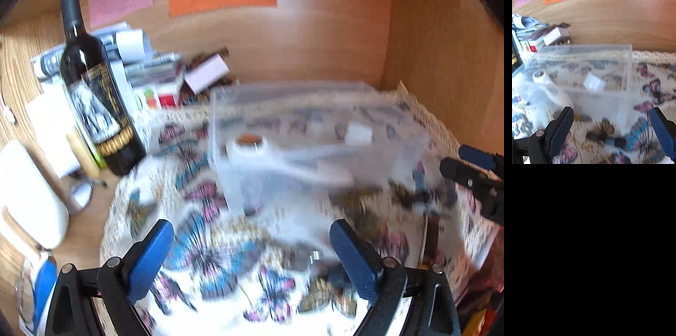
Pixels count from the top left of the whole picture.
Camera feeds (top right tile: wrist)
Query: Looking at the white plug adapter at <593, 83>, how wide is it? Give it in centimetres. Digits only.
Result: 3
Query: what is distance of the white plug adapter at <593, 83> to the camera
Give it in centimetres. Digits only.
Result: 23
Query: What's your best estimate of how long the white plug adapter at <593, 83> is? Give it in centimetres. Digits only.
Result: 4
